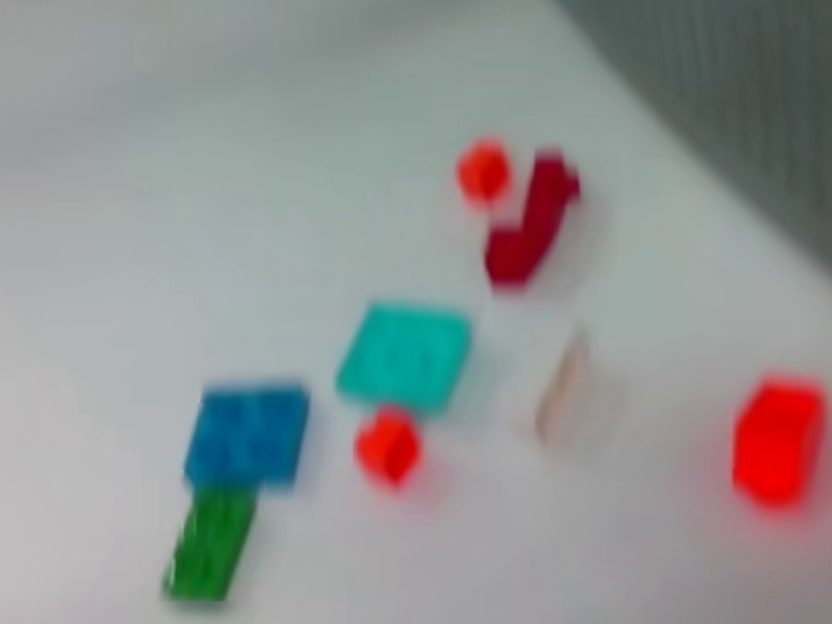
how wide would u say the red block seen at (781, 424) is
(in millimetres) 21 millimetres.
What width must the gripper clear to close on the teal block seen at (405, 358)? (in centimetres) 3.5 centimetres.
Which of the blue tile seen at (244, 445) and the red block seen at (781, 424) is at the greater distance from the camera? The blue tile.
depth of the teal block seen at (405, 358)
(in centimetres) 36.6 centimetres.
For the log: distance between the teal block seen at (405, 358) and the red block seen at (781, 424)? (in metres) 0.108 metres.
